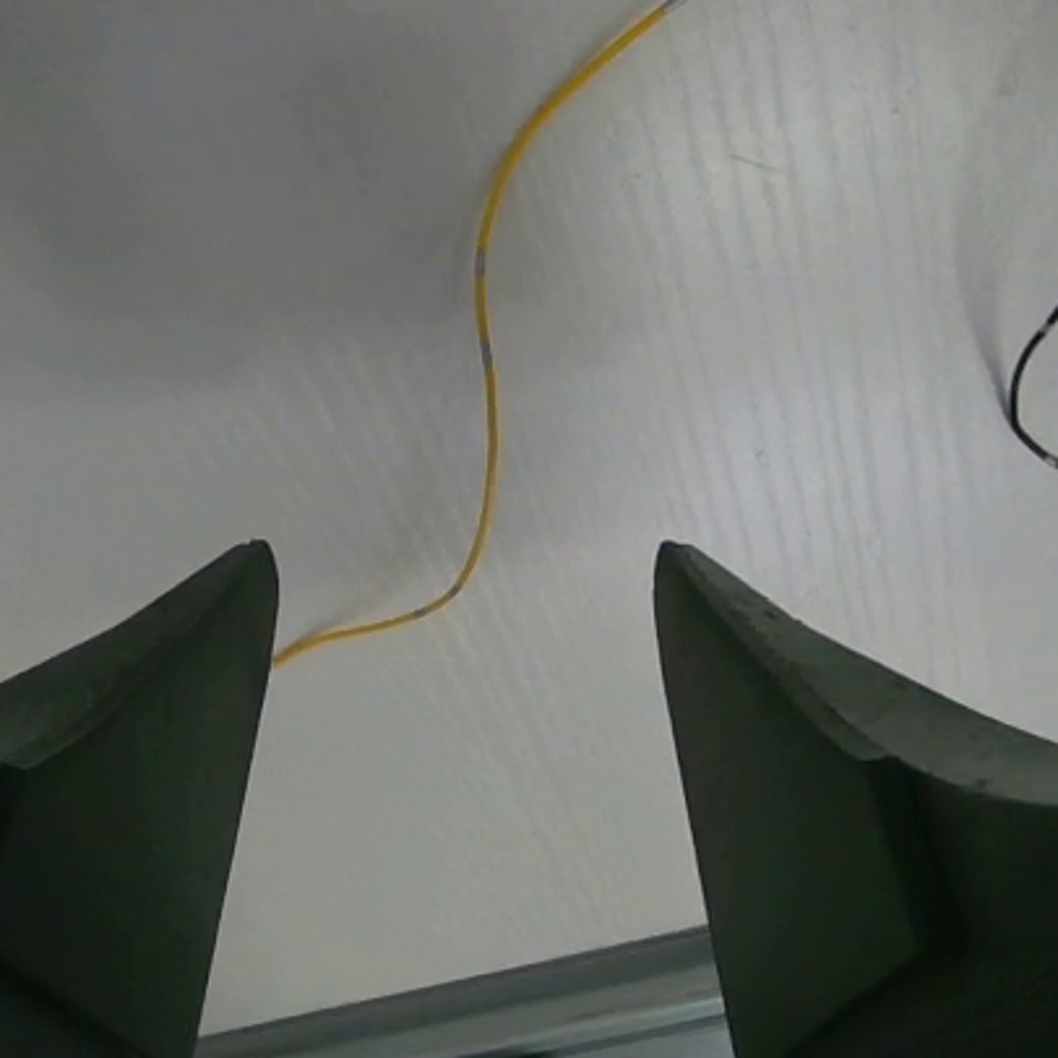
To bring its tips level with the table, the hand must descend 4.3 centimeters.
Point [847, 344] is 0.0 centimeters above the table.
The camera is 15.2 centimeters above the table.
